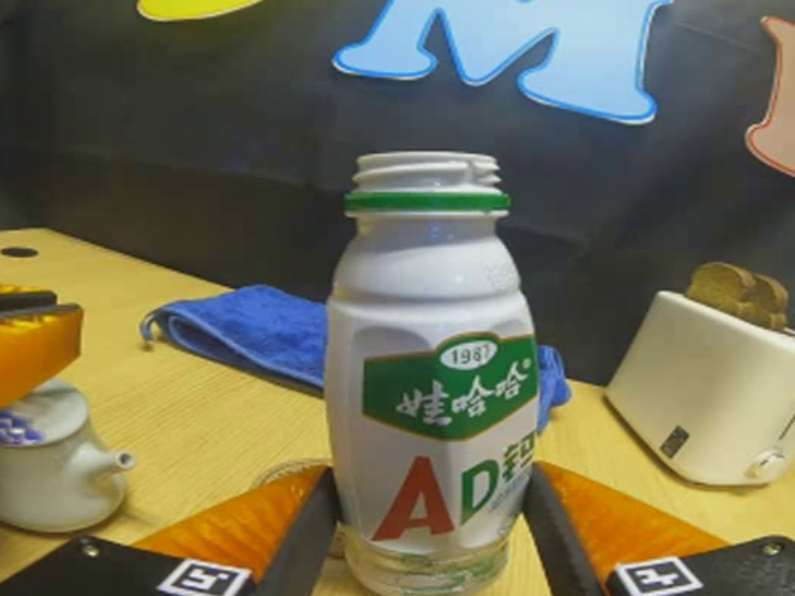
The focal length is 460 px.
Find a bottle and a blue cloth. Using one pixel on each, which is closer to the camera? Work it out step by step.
Bottle: pixel (429, 317), depth ≈ 10.0 cm
Blue cloth: pixel (249, 328), depth ≈ 36.2 cm
Comparison: 10.0 < 36.2
Closer to the camera: bottle
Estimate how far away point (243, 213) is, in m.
0.552
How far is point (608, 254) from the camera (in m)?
0.472
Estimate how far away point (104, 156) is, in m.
0.567
